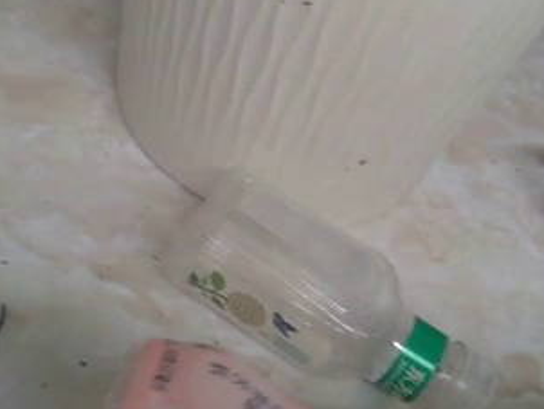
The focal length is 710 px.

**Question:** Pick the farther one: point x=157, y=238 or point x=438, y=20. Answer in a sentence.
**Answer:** Comparing point x=157, y=238 with point x=438, y=20, the object at greater depth is point x=157, y=238.

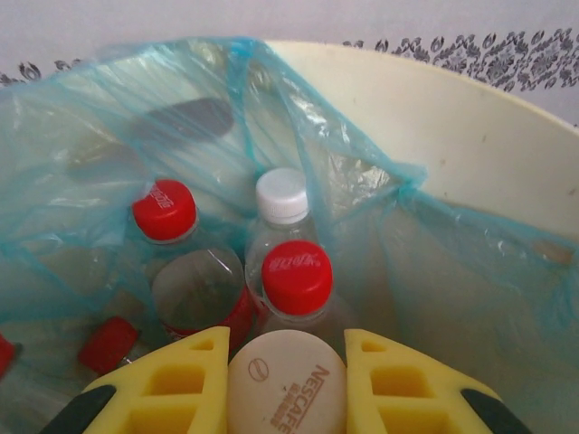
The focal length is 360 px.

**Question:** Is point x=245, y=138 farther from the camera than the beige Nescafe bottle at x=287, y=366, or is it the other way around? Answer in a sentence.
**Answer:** Of the pair point x=245, y=138 and the beige Nescafe bottle at x=287, y=366, the one farther out is point x=245, y=138.

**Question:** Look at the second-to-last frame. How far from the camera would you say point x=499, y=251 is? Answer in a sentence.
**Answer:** Point x=499, y=251 lies at roughly 46.5 cm from the camera.

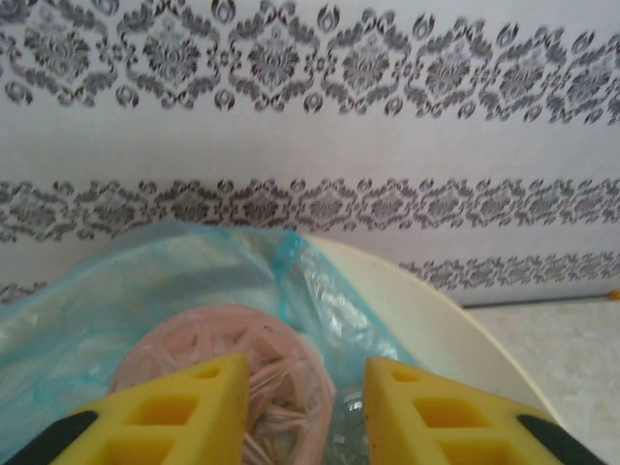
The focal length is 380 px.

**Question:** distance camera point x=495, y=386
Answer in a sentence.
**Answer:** The camera's distance to point x=495, y=386 comes out to 17.6 cm.

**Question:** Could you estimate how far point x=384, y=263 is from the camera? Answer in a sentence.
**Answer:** Point x=384, y=263 has a depth from the camera of 19.6 cm.

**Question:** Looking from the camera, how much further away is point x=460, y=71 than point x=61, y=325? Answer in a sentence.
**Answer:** Relative to point x=61, y=325, point x=460, y=71 is further back by 9.6 cm.

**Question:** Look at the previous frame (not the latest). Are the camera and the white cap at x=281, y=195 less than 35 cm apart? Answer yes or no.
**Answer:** Yes.

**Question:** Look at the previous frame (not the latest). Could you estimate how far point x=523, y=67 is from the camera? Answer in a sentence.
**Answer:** The range from the camera to point x=523, y=67 is 39.2 cm.

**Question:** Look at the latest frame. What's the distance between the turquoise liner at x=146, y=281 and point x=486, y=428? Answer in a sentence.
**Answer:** A string stretched from the turquoise liner at x=146, y=281 to point x=486, y=428 would measure 16.2 cm.

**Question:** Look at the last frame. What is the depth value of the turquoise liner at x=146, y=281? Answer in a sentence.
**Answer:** From where the picture was taken, the turquoise liner at x=146, y=281 is about 18.4 cm away.

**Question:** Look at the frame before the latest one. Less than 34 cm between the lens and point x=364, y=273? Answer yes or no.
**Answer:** Yes.

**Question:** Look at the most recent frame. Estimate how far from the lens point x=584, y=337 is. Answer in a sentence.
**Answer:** Point x=584, y=337 sits 54.3 cm from the camera.

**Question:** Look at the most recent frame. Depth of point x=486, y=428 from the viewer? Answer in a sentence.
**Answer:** Point x=486, y=428 appears at a camera distance of 6.1 cm.

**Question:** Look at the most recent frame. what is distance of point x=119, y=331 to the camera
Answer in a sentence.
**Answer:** The distance between the lens and point x=119, y=331 is 17.7 cm.

